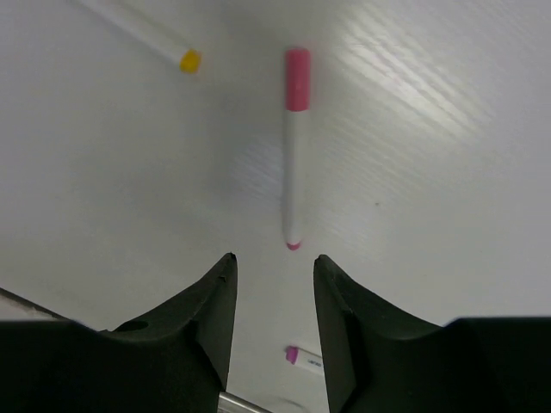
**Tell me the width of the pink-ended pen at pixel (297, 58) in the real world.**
It's about 0.5 inches across.

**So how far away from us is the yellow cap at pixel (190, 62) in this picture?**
Looks like 7.0 inches.

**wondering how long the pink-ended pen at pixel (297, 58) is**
Roughly 4.9 inches.

